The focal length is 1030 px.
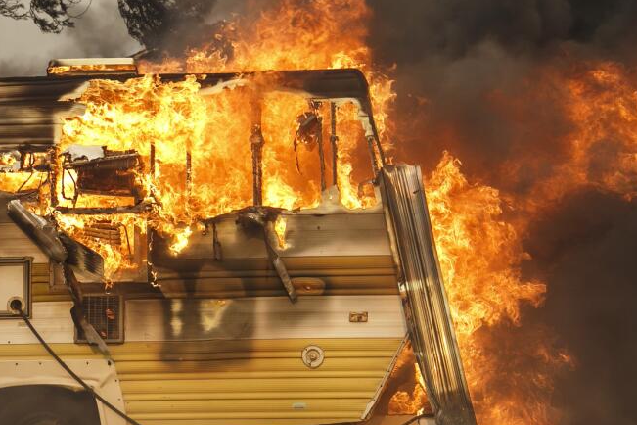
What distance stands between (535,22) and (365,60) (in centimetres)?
408

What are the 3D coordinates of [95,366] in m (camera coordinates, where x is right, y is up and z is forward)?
(-2.10, -1.45, 9.61)

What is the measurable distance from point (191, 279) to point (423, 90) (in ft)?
17.3

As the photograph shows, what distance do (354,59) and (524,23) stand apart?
406cm

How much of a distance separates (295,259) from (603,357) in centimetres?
641

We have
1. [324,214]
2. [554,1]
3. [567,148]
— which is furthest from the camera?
[554,1]

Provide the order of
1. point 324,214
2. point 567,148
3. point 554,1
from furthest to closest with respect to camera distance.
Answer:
point 554,1, point 567,148, point 324,214

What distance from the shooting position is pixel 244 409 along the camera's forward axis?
9541 millimetres

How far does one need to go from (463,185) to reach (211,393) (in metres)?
3.34

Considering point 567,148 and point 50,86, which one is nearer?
point 50,86

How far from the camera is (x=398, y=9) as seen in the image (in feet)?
52.4

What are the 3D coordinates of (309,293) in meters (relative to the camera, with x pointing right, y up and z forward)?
(-0.08, -0.75, 9.57)

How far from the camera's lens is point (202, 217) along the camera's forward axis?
961 centimetres

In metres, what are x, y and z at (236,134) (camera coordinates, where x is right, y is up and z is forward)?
(-0.78, 0.74, 9.79)

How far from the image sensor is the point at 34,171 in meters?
9.66

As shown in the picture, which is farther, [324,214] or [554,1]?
[554,1]

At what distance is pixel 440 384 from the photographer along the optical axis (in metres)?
9.36

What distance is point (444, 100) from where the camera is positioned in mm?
13257

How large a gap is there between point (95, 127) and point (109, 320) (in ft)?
6.02

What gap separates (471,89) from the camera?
13.1 m

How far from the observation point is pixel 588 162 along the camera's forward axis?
1210 centimetres

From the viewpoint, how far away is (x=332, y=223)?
9577 millimetres
